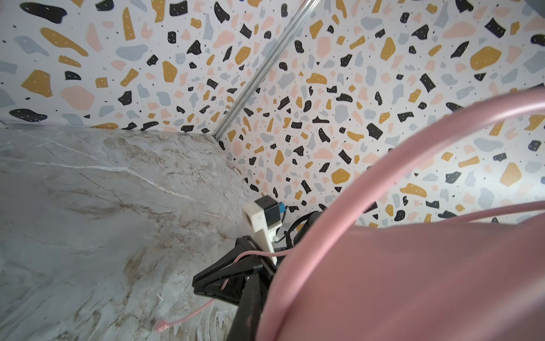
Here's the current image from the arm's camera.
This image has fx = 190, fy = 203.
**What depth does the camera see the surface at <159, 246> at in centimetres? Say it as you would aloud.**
forty-one centimetres

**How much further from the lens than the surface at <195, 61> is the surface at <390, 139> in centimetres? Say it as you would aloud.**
ten centimetres

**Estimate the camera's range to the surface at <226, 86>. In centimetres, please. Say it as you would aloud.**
seventy-two centimetres

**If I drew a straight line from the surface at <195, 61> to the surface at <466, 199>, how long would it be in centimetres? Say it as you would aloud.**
ninety centimetres

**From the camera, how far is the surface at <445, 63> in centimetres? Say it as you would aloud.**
fifty-seven centimetres

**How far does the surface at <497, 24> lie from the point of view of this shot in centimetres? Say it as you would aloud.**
fifty-two centimetres

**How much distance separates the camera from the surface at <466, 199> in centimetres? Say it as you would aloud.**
fifty-nine centimetres

